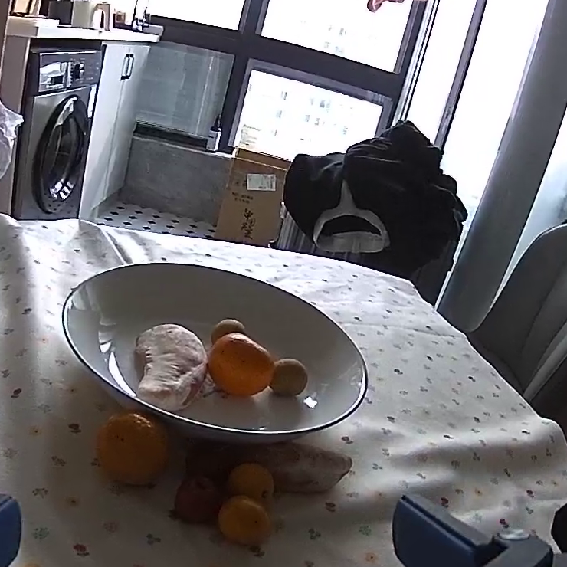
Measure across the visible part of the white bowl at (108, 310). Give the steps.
Physical size ≈ 20.4 cm
Opposite edges: (62, 316), (366, 392)
Apparent size = √((366 - 62)² + (392 - 316)²) = 313 px
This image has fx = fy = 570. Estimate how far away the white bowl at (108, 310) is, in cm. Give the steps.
Depth = focal length · physical size / apparent size = 570 · 20.4 / 313 = 37.2 cm
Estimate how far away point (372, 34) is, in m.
2.434
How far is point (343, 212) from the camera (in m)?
1.305
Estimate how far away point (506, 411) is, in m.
0.461
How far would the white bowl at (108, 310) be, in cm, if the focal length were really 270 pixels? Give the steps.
Depth = focal length · physical size / apparent size = 270 · 20.4 / 313 = 17.6 cm
